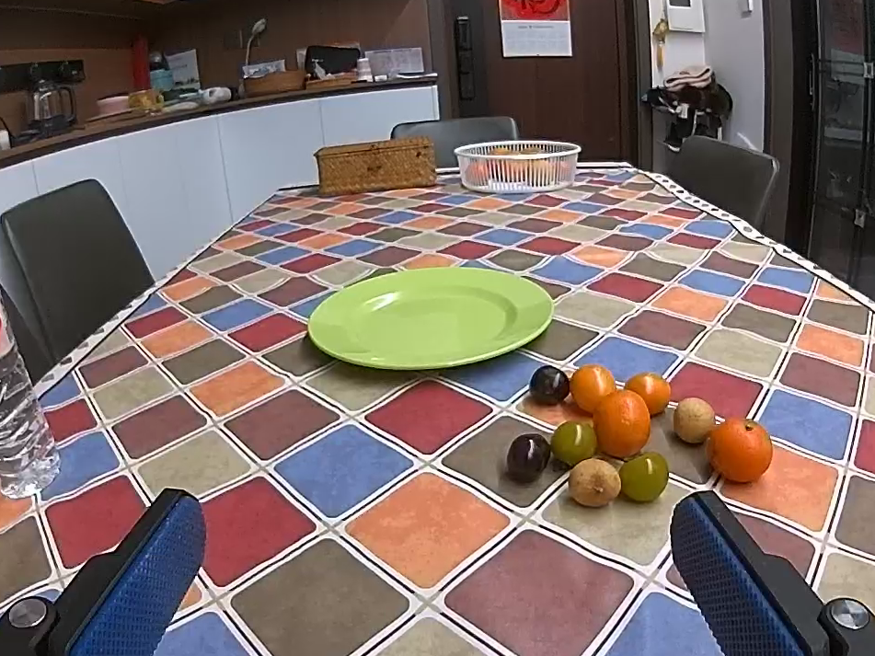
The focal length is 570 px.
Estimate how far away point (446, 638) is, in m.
0.224
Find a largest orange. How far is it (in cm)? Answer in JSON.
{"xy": [741, 449], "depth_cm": 28.4}
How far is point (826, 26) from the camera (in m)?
1.436
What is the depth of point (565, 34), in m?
2.358
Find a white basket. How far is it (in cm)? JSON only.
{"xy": [516, 165], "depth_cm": 105.5}
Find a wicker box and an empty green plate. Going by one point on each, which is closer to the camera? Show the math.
Wicker box: at (374, 165), depth ≈ 115.9 cm
Empty green plate: at (431, 317), depth ≈ 53.1 cm
Comparison: 53.1 < 115.9
Answer: empty green plate
